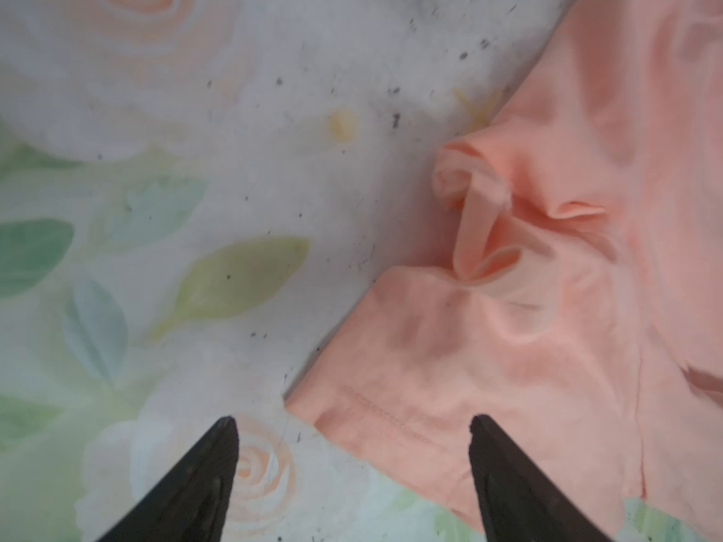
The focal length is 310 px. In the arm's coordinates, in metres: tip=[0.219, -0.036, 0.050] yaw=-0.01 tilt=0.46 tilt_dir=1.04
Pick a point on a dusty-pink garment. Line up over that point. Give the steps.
Dusty-pink garment: at (614, 323)
Spot straight below the gripper: (330, 378)
Error right in the image ≈ 0.135 m
Error up in the image ≈ 0.017 m
Image right, in the arm's axes = (cos(yaw), sin(yaw)) = (cos(-0.01), sin(-0.01)) = (1.000, -0.010)
Image up, in the arm's axes = (-sin(yaw), cos(yaw)) = (0.010, 1.000)
Move = error right × image right + error up × image up = 0.135 × (1.000, -0.010) + 0.017 × (0.010, 1.000) = (0.135, 0.016) m
Goal = tip + move = (0.219, -0.036) + (0.135, 0.016) = (0.354, -0.020) m
Distance to move = √(0.135² + 0.016²) = 0.136 m
Lined up before moving (within 0.02 m)? 0.136 ≥ 0.02, so no
